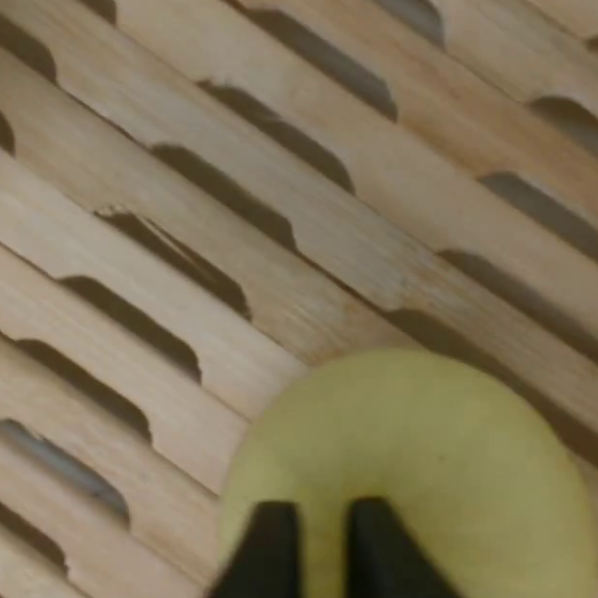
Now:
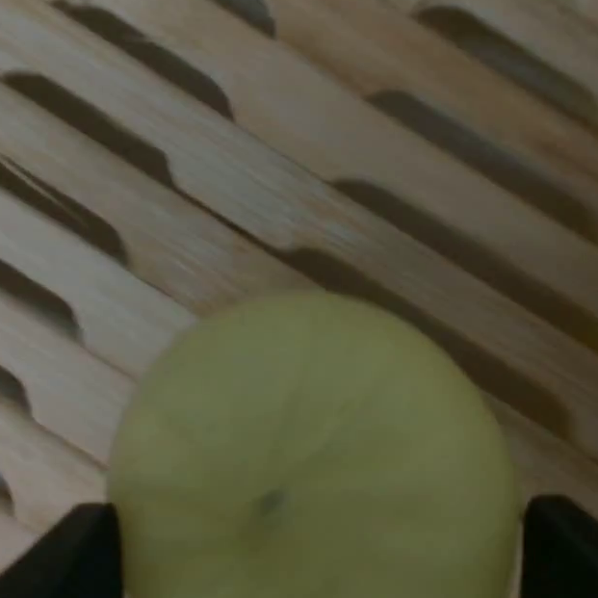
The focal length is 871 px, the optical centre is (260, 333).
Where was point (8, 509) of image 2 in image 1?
[125, 526]
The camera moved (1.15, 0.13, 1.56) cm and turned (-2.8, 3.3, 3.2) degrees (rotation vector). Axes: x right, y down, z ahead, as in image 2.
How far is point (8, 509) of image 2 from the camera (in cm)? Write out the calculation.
Match in image 1: (125, 526)
Lens distortion: small
With the camera's turn undone = (125, 526) rotated by (2.8, -3.3, -3.2) degrees = (85, 492)
Shift in x = 85 - 8 = 77 px
Pixels from centre = 85 - 260 = -175 px
Depth = (focal length × move right - pixels from centre × move ahead) / shift = (871 × 1.15 - (-175) × 1.56) / 77 = (1001.65 - (-273)) / 77 = 1274.65 / 77 = 16.6 cm
